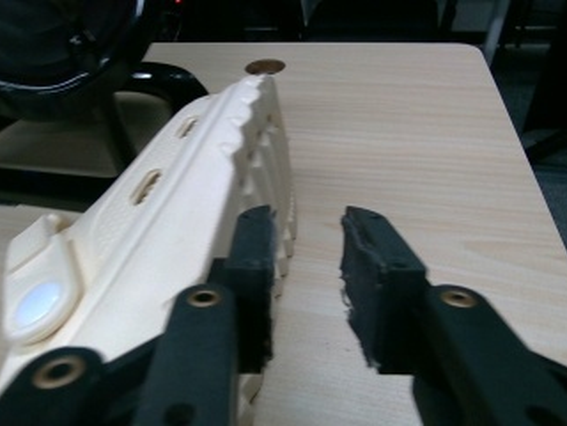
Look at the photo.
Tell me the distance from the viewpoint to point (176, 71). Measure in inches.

~16.8 inches

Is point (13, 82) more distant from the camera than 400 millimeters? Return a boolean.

false

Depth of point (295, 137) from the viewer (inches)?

~13.6 inches

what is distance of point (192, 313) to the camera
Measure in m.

~0.066 meters

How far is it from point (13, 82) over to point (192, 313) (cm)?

~21.3 centimeters

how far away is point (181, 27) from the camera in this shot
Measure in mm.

~1963 millimeters

